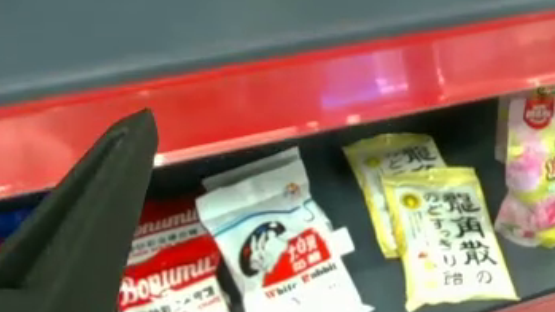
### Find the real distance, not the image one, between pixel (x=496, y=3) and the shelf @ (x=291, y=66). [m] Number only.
0.118

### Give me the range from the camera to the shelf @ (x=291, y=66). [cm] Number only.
25.4

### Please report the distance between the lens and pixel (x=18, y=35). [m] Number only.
0.278

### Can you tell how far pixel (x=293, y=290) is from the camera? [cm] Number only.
58.1

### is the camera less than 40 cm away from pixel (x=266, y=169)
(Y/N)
N.

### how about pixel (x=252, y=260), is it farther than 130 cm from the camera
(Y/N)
N.

